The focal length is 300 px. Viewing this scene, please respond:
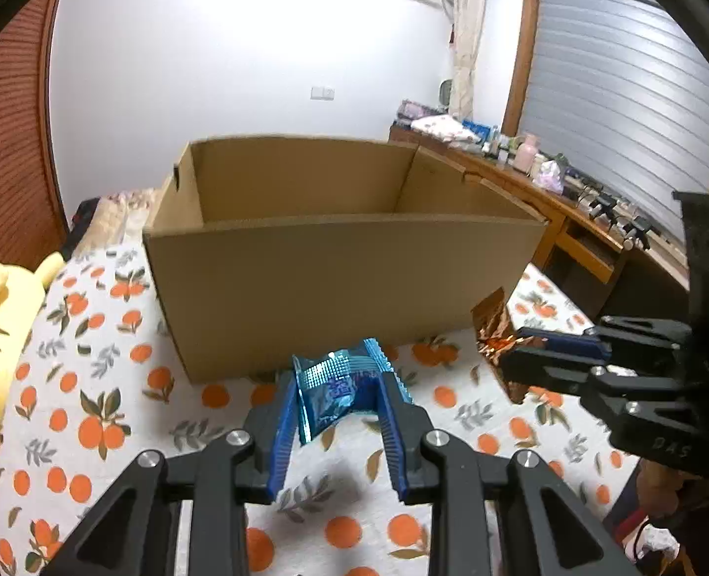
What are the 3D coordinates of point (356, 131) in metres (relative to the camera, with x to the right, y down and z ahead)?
(0.029, -1.190, 2.090)

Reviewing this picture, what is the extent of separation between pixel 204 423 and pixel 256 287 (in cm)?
10.2

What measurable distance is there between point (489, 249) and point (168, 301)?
0.22m

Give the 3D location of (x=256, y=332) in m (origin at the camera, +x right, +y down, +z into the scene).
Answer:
(-0.061, 0.027, 0.180)

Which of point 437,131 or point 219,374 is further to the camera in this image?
point 437,131

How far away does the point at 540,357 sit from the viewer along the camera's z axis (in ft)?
0.40

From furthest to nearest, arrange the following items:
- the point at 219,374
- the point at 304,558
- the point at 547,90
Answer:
the point at 547,90
the point at 219,374
the point at 304,558

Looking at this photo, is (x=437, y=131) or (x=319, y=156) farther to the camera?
(x=437, y=131)

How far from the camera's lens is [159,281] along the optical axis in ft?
0.43

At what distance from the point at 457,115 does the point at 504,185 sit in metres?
0.82

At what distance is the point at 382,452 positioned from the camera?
17.7 centimetres

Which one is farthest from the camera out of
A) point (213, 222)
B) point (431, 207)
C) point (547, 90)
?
point (547, 90)

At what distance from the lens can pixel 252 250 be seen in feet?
0.47

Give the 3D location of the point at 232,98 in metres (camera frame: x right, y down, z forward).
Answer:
(-0.765, -1.234, 1.566)

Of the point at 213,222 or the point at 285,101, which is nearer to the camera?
the point at 213,222

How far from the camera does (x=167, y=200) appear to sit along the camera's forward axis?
16.2 centimetres

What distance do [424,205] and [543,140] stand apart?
177.6cm

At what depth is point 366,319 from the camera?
0.21 meters

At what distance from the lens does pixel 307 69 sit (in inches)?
64.48

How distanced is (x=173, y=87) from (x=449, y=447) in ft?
6.99

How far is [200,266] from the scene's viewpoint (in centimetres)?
13.5

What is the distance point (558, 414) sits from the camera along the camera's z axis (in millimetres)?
215
